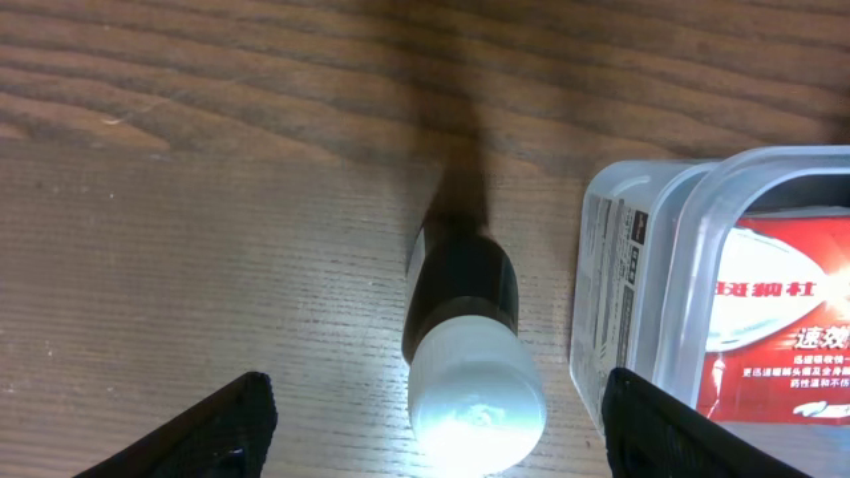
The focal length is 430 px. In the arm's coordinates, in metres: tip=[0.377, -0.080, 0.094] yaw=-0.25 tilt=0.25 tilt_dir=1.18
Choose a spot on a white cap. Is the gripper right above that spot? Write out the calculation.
White cap: pixel (476, 402)
Going straight down, the gripper lands at: (424, 392)
Offset right in the image ≈ 0.011 m
Offset up in the image ≈ 0.002 m
Image right, in the arm's axes = (cos(yaw), sin(yaw)) = (cos(-0.25), sin(-0.25)) = (0.969, -0.247)
Image up, in the arm's axes = (-sin(yaw), cos(yaw)) = (0.247, 0.969)
Move = offset right × image right + offset up × image up = 0.011 × (0.969, -0.247) + 0.002 × (0.247, 0.969) = (0.011, -0.001) m
New position = tip + move = (0.377, -0.080) + (0.011, -0.001) = (0.388, -0.081) m
Length of the move = √(0.011² + (-0.001)²) = 0.011 m
Lined up (within 0.02 m)? 0.011 < 0.02, so yes
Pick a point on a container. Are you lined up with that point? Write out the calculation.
Container: pixel (662, 211)
Going straight down, the gripper lands at: (424, 392)
Offset right in the image ≈ 0.068 m
Offset up in the image ≈ 0.035 m
Image right, in the arm's axes = (cos(yaw), sin(yaw)) = (cos(-0.25), sin(-0.25)) = (0.969, -0.247)
Image up, in the arm's axes = (-sin(yaw), cos(yaw)) = (0.247, 0.969)
Move = offset right × image right + offset up × image up = 0.068 × (0.969, -0.247) + 0.035 × (0.247, 0.969) = (0.075, 0.017) m
New position = tip + move = (0.377, -0.080) + (0.075, 0.017) = (0.452, -0.063) m
Length of the move = √(0.075² + 0.017²) = 0.077 m
Lined up (within 0.02 m)? 0.077 ≥ 0.02, so no
